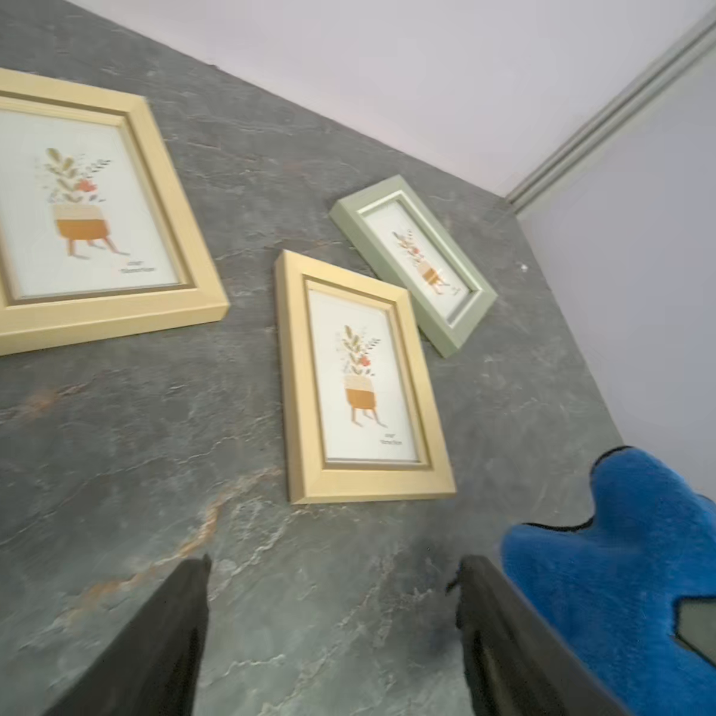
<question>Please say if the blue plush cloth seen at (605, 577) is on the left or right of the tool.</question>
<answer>right</answer>
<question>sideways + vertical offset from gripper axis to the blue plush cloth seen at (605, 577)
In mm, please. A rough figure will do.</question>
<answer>right 128 and down 80</answer>
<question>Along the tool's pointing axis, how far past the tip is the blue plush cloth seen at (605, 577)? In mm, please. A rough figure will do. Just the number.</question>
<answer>57</answer>
